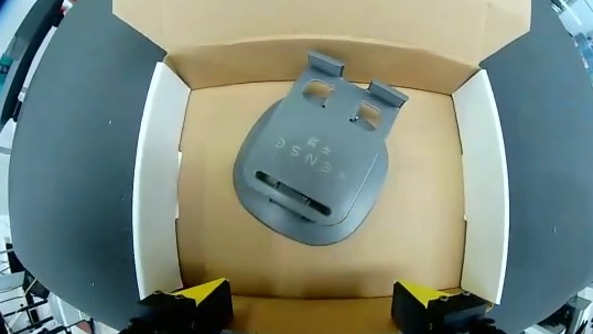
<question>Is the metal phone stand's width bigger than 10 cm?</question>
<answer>no</answer>
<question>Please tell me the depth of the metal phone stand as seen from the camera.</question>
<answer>The camera's distance to the metal phone stand comes out to 11.0 cm.</answer>
